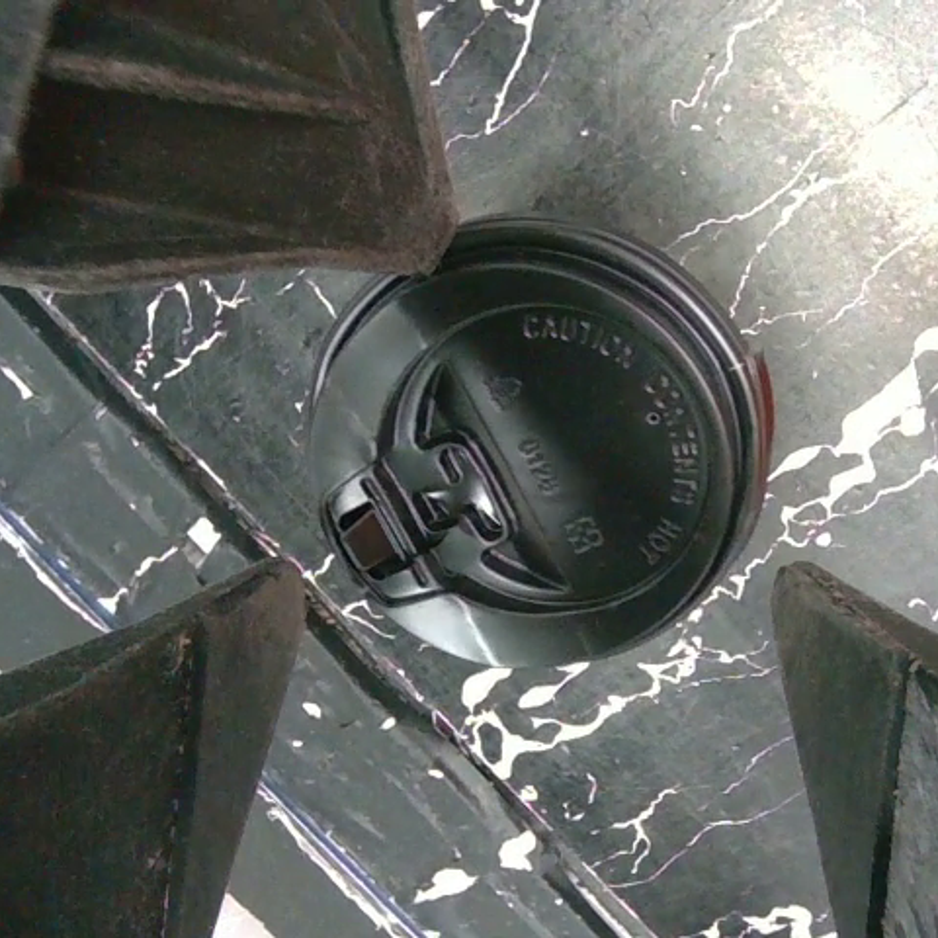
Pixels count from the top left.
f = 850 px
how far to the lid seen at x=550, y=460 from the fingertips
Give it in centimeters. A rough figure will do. Looks like 2 centimeters.
